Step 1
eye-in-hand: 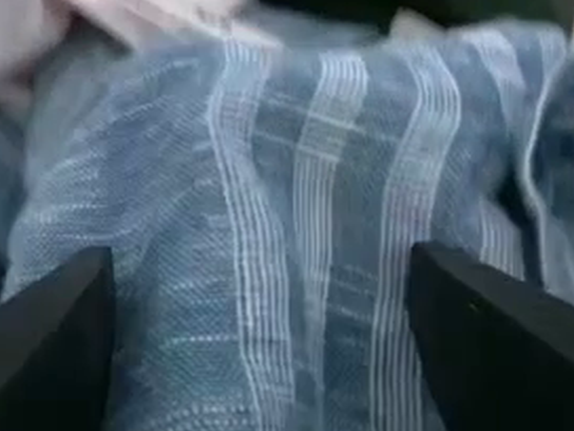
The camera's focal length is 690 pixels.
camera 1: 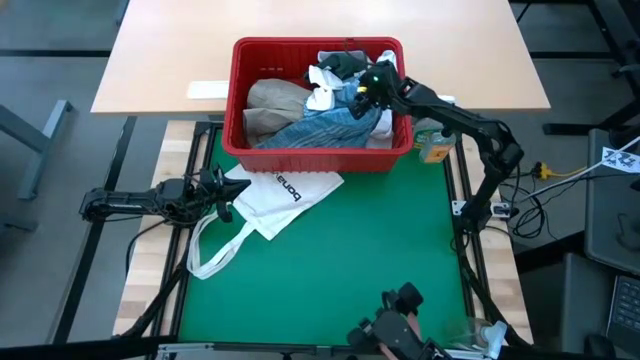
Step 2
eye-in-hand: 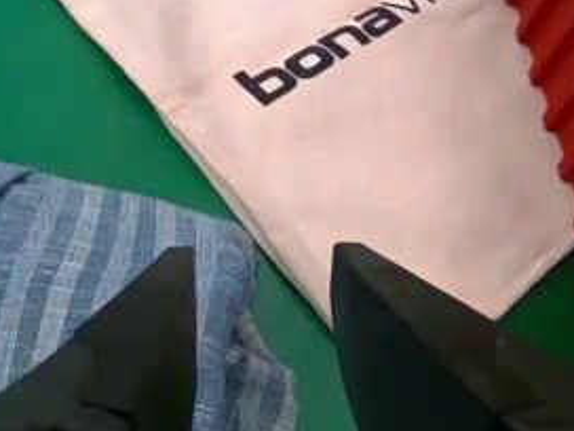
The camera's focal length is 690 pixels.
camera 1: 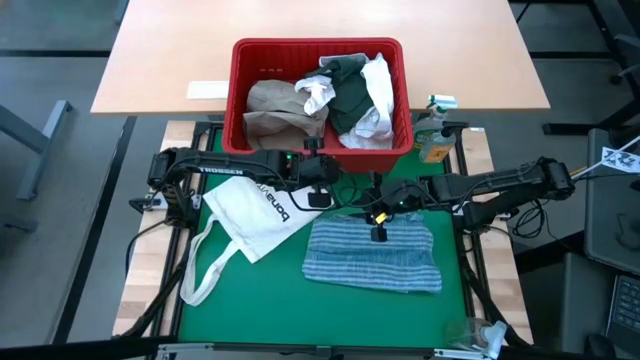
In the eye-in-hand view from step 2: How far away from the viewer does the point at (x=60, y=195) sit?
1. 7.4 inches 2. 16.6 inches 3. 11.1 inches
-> 3
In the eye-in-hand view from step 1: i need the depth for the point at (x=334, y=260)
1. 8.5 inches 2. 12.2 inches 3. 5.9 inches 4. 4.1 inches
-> 4
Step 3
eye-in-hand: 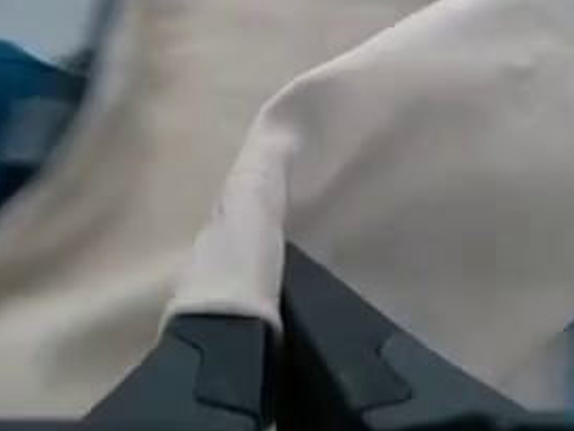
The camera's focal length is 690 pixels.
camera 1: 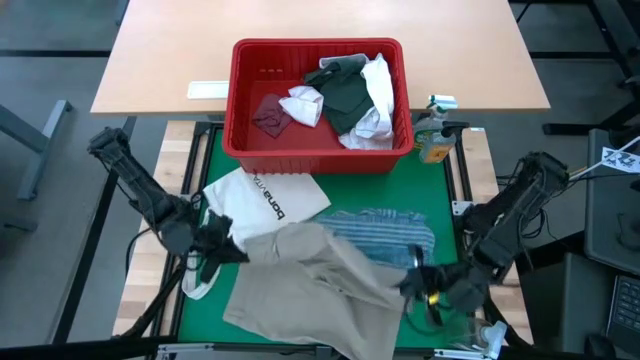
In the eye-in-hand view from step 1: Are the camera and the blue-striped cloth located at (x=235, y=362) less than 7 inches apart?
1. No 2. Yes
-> 2
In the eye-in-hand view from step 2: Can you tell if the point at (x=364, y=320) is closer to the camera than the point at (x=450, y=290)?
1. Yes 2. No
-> 1
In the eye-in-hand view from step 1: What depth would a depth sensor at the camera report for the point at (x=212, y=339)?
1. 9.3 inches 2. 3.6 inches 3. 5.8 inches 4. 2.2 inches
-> 2
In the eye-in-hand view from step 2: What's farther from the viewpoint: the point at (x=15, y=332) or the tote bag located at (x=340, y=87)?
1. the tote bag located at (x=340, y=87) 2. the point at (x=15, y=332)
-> 1
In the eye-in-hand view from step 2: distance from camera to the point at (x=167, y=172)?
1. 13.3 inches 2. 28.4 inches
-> 1
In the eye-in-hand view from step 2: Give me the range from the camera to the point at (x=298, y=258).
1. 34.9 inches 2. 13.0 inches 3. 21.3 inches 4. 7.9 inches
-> 2
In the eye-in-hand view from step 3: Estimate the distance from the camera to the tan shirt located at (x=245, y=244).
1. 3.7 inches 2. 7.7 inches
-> 1
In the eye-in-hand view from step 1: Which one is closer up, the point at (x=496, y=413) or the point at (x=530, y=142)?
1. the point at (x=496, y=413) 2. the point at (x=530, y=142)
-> 1
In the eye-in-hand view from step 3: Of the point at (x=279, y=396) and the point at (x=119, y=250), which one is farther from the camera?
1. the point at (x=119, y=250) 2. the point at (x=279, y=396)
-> 1
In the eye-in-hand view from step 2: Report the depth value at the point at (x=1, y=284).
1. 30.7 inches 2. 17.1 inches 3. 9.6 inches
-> 3
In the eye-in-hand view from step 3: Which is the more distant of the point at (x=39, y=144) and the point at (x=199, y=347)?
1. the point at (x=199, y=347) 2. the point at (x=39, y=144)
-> 2
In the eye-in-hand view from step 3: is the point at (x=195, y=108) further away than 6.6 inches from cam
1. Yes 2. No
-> 1
